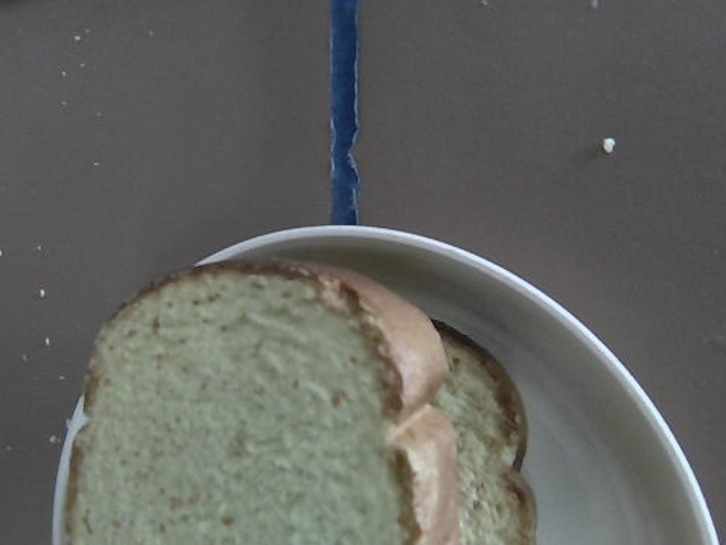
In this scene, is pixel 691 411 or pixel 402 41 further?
pixel 402 41

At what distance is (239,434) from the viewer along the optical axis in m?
0.15

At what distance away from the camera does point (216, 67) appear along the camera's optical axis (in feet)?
0.80

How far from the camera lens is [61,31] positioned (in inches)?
10.63

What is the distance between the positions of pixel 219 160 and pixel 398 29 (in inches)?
2.89

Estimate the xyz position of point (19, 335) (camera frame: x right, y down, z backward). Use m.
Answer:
(-0.137, 0.025, -0.273)

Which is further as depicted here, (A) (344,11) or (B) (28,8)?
(B) (28,8)

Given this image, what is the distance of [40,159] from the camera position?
0.27m

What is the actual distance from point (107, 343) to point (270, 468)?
0.06 meters

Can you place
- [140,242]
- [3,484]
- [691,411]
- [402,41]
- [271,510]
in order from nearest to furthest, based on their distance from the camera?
[271,510], [691,411], [402,41], [140,242], [3,484]

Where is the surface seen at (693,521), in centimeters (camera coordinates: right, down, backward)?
(8.5, 6.4, -18.4)

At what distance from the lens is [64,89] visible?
0.881 feet

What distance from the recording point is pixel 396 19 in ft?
0.73

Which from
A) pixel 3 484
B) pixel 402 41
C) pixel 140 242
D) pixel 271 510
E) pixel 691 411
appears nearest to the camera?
pixel 271 510

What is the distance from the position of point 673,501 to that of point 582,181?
88mm

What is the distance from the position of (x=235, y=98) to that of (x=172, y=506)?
14.1 cm

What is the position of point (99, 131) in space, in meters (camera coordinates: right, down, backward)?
(-0.099, -0.053, -0.262)

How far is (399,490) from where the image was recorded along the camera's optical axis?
0.441ft

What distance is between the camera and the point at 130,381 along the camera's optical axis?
0.540 ft

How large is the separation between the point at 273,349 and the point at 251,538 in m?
0.04

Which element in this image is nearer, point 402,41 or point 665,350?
point 665,350

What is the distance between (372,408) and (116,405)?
0.220 ft

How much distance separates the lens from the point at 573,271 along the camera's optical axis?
20.0 centimetres
